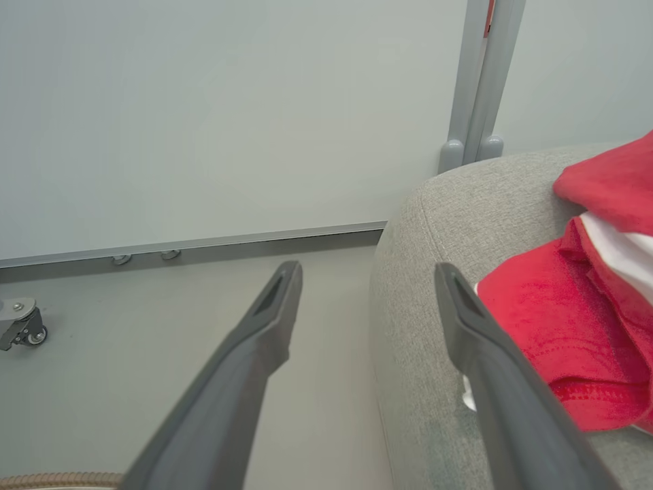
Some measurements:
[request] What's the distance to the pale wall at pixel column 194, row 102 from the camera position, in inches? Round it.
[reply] Around 19 in.
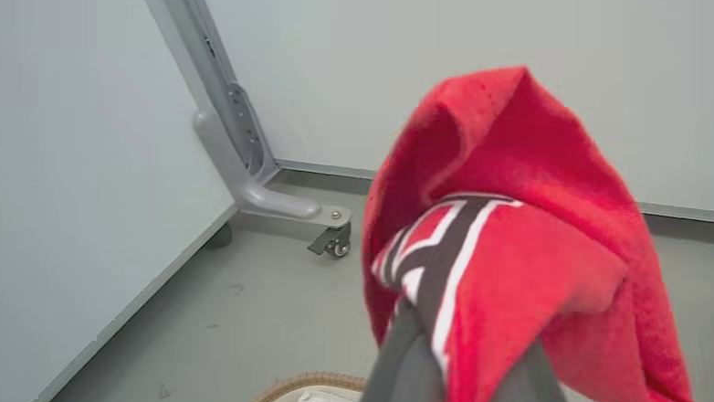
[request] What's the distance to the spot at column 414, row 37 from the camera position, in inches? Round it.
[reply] Around 24 in.
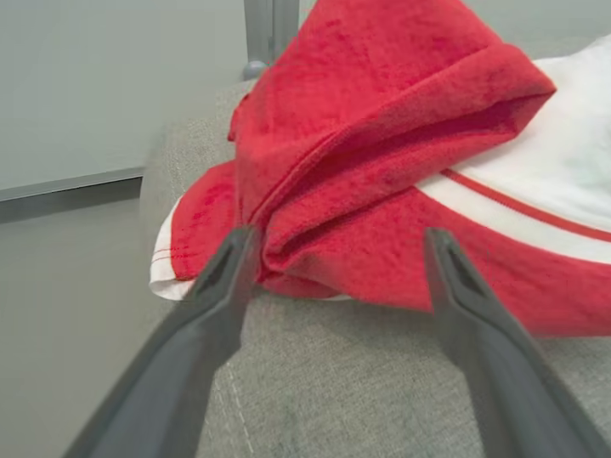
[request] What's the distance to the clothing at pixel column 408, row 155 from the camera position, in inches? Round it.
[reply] Around 6 in.
